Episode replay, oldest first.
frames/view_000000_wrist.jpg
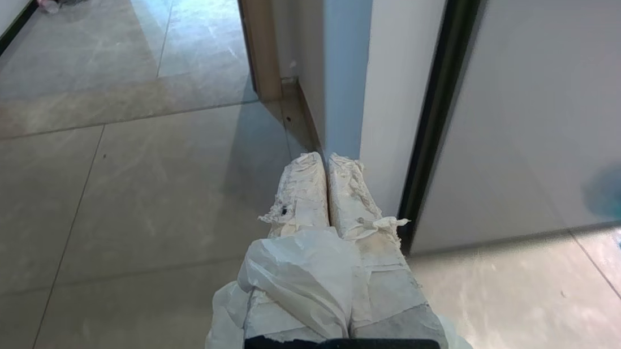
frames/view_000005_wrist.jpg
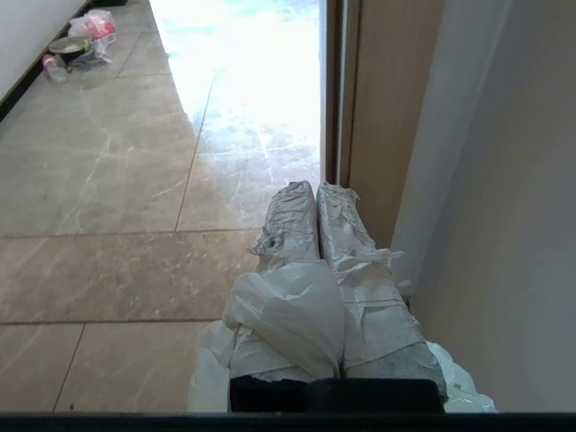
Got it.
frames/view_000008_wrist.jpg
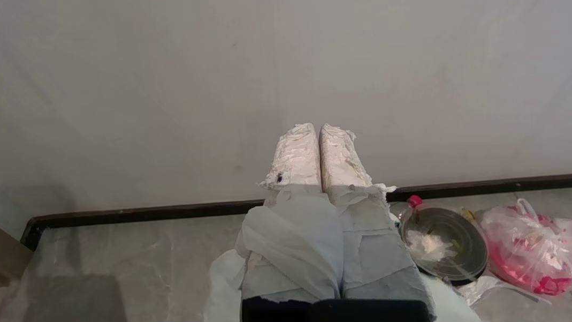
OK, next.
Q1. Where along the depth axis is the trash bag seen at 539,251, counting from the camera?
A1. It's roughly 687 millimetres from the lens.

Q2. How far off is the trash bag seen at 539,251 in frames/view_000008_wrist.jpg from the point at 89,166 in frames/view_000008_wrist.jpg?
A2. Best guess: 944 millimetres.

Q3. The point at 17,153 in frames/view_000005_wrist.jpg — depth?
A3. The camera is 1269 millimetres from the point at 17,153 in frames/view_000005_wrist.jpg.

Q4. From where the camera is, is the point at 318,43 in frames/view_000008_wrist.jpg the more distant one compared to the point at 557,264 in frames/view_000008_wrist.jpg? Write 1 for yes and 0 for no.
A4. 0

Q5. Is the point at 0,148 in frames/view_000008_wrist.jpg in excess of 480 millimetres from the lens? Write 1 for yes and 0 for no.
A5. 1

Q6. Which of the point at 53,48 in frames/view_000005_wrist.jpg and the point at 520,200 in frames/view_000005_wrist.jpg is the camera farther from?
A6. I think the point at 53,48 in frames/view_000005_wrist.jpg.

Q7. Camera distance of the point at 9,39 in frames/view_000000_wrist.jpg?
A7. 1717 millimetres, roughly.

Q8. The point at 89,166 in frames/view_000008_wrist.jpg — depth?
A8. It's about 737 millimetres away.

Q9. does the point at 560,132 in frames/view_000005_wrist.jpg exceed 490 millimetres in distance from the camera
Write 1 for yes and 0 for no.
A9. 0

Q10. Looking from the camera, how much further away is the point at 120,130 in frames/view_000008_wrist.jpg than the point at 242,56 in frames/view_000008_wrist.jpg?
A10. Roughly 109 millimetres farther from the camera.

